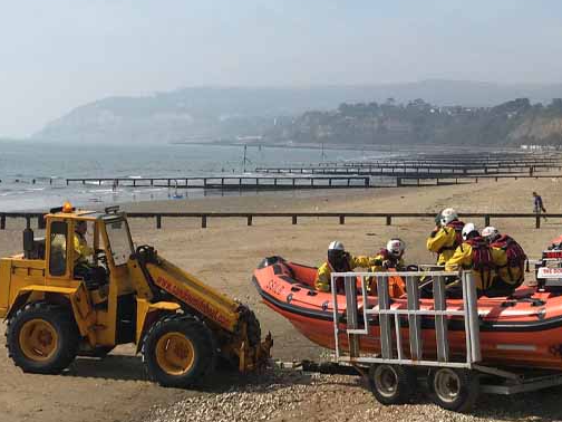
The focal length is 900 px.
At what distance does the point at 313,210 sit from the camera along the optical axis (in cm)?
4315

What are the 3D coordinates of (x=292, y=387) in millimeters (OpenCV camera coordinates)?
(142, 2143, 10864)

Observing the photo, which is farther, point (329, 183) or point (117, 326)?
point (329, 183)

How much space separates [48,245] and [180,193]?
174 ft

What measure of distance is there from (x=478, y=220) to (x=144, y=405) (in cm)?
2401

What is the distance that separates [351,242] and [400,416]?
16705 mm

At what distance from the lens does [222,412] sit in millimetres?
9919

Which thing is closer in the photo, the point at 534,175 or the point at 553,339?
the point at 553,339

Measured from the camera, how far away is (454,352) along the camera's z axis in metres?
9.73

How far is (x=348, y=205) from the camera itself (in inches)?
1789

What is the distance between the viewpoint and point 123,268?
1166 centimetres

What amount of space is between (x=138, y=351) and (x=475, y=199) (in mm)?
36513

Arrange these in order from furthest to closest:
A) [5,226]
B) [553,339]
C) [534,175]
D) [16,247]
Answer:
[534,175] → [5,226] → [16,247] → [553,339]

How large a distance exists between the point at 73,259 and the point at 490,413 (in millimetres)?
5575

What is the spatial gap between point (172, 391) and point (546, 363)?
444 cm

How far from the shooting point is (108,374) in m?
11.8

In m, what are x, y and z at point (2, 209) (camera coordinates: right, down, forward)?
(-14.79, -0.08, 48.01)

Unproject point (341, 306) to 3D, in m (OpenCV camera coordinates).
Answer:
(0.72, 1.13, 10.63)

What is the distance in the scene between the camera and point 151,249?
11570 millimetres

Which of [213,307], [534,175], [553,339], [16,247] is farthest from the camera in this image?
[534,175]

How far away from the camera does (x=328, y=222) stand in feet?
109

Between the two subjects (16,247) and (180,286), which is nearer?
(180,286)

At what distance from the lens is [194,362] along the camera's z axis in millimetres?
10790
